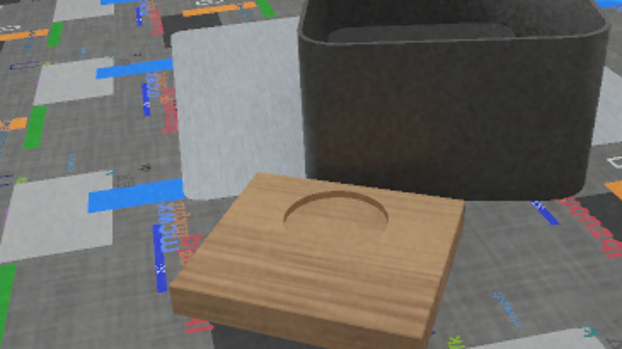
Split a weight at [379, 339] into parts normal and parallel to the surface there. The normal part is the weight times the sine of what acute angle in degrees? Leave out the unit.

1

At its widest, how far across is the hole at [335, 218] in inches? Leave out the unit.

1.8

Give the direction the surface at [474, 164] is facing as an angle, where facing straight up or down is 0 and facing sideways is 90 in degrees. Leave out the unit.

90

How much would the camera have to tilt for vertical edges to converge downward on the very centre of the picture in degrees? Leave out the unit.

59

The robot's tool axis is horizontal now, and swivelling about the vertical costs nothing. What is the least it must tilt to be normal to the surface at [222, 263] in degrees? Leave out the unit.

90

